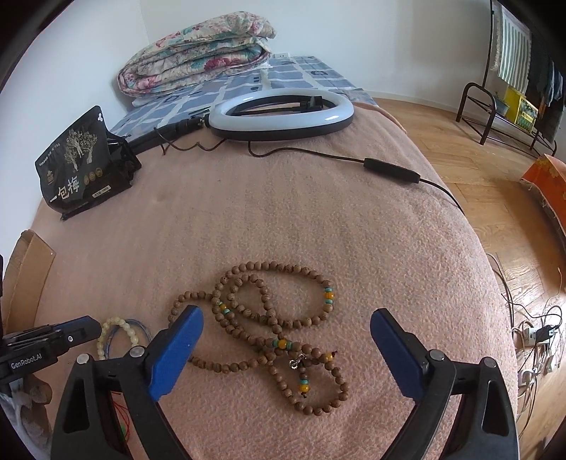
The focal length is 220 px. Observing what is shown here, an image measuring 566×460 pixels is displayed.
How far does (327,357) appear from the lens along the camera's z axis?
124mm

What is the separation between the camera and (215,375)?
0.130m

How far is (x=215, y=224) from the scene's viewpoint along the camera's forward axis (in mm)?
210

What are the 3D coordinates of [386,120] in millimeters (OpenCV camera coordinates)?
(189, -232, 323)

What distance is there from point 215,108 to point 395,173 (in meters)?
0.322

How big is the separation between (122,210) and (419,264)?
14.46 inches

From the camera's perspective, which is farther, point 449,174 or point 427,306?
point 449,174

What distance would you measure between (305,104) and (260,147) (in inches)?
5.33

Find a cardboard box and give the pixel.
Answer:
[24,279]

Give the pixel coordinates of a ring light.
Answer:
(279, 113)

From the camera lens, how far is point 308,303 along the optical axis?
0.155 meters

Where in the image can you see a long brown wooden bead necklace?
(268,318)

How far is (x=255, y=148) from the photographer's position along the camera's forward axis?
0.923ft

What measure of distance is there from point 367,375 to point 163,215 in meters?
0.258

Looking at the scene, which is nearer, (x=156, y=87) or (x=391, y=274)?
(x=391, y=274)

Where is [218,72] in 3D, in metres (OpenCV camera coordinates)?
(-0.289, -0.764, 0.698)

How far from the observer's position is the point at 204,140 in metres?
0.320

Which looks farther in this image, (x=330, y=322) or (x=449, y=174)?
(x=449, y=174)

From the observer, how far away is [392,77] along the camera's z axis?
104.4cm

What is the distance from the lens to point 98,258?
0.203 metres
